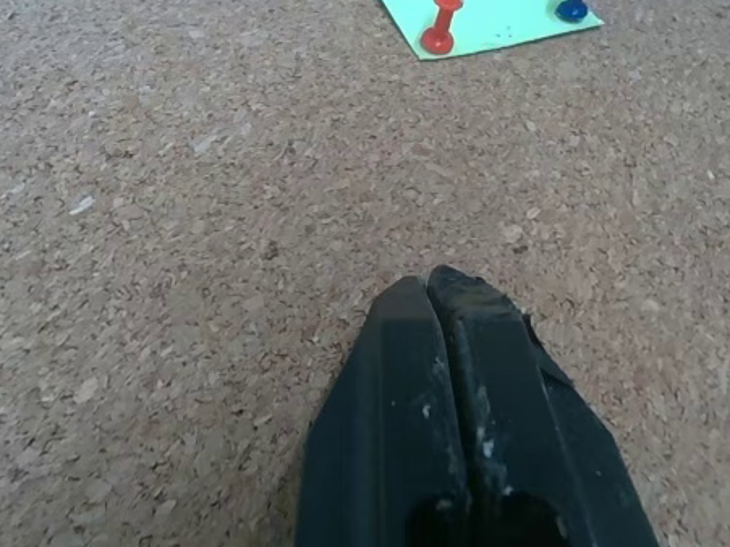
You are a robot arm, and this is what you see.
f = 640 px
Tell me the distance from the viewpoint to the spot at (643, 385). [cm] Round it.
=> approximately 10 centimeters
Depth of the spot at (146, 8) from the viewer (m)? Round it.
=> approximately 0.15 meters
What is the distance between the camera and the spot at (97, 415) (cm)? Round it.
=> approximately 9 centimeters
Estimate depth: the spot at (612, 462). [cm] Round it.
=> approximately 7 centimeters
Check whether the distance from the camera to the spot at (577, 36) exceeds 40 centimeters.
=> no
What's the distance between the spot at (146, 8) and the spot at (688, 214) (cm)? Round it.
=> approximately 13 centimeters
